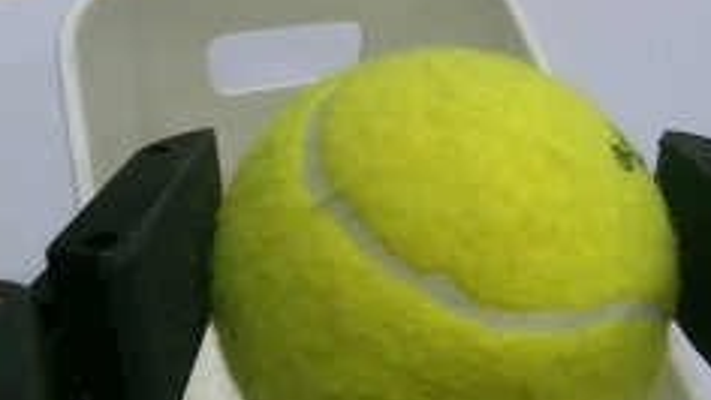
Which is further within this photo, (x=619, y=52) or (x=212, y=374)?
(x=619, y=52)

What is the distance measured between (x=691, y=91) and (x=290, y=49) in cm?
17.0

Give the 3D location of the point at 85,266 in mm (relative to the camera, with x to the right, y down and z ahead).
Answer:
(-29, 7, 73)

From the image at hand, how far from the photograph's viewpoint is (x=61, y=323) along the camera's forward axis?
0.249 feet

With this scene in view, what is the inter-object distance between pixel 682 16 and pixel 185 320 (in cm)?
29.1

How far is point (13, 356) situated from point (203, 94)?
123 millimetres

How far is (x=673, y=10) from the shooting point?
300mm

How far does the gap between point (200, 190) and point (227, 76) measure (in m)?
0.170

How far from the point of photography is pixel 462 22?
16.6 cm

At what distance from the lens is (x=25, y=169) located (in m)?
0.229

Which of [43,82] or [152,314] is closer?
[152,314]

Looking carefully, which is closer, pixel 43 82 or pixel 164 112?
pixel 164 112

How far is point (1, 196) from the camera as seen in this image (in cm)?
22.3

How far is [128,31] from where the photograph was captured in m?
0.155

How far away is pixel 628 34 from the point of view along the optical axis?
28.8 cm

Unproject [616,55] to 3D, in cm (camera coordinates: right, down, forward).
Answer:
(11.3, -6.3, 28.0)

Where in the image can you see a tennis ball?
[441,278]

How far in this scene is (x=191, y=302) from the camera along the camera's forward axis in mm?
90
